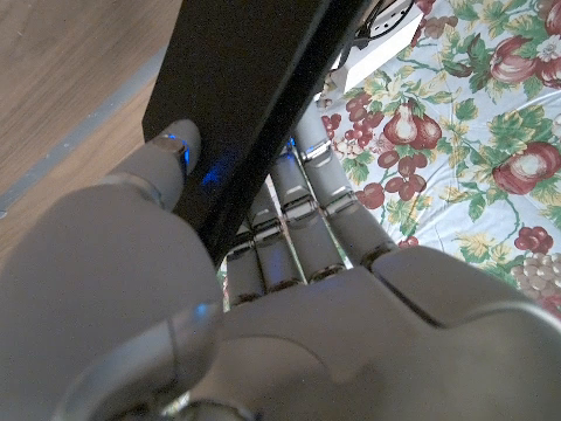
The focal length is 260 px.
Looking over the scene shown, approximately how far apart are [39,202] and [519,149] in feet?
2.383

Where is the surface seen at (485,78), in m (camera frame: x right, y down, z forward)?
(0.344, -0.205, 0.497)

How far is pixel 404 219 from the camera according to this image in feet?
1.552

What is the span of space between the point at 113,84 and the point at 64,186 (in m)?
0.160

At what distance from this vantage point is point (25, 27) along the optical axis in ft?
0.583

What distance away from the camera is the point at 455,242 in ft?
1.499

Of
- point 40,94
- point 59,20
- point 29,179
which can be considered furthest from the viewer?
point 29,179

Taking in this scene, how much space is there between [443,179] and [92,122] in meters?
0.525

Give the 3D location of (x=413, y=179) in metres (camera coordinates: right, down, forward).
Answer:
(0.224, -0.048, 0.482)

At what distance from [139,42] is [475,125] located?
1.723ft

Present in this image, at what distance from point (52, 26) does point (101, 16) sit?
0.122 ft

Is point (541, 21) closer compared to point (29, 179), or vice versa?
point (29, 179)

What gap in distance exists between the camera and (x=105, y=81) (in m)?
0.247

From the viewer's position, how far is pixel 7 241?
0.330 meters

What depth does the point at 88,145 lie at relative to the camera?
0.960 ft

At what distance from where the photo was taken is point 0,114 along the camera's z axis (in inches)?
8.19

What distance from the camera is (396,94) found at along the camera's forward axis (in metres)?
0.521

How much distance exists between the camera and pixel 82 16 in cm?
19.5

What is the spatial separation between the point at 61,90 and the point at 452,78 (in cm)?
59.2

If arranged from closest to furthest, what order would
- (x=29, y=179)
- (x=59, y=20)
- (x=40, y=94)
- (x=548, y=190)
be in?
1. (x=59, y=20)
2. (x=40, y=94)
3. (x=29, y=179)
4. (x=548, y=190)

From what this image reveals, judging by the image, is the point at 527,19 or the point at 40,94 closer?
the point at 40,94

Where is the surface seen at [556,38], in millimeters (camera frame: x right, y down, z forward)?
(417, -242, 462)

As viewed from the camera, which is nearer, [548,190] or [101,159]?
[101,159]
